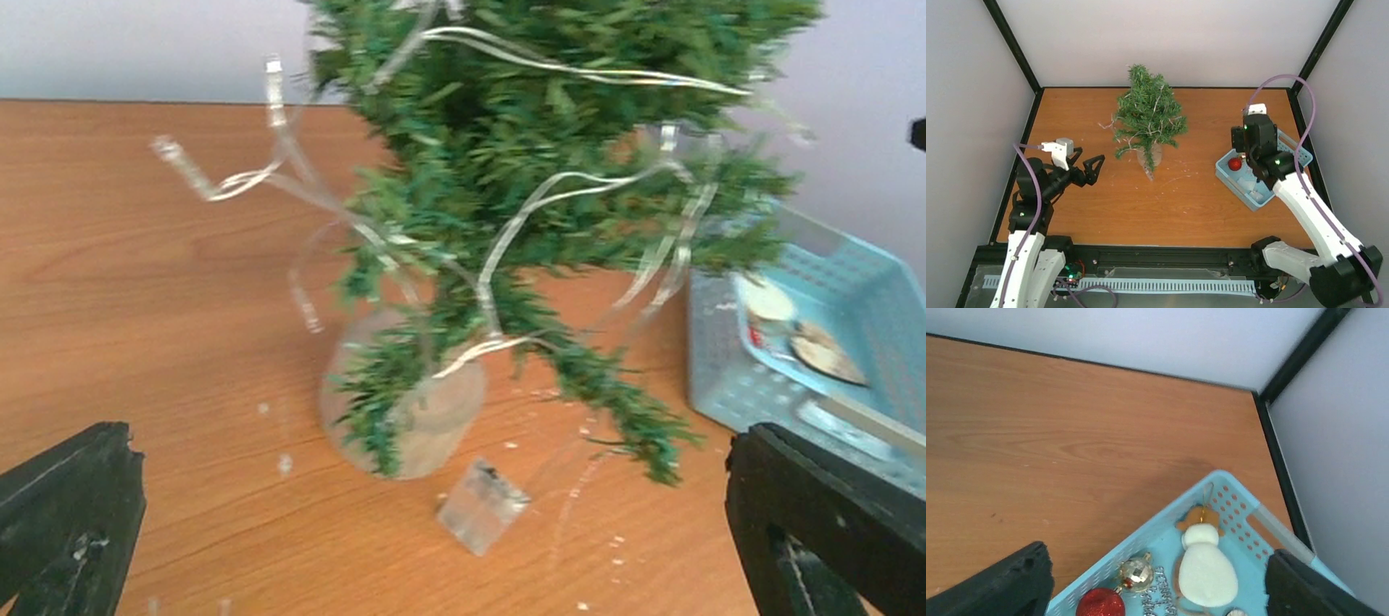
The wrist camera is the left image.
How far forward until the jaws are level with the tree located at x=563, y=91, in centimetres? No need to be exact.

14 centimeters more.

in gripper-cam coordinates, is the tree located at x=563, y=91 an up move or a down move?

In the picture, up.

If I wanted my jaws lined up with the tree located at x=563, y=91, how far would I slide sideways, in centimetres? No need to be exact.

My estimate is 4 centimeters right.

